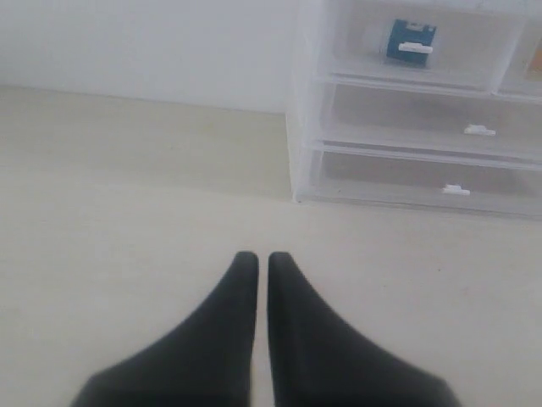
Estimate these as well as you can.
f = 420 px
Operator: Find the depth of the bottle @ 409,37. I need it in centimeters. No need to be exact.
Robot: Approximately 40 cm.
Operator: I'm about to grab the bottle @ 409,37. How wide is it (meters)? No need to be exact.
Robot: Approximately 0.04 m.
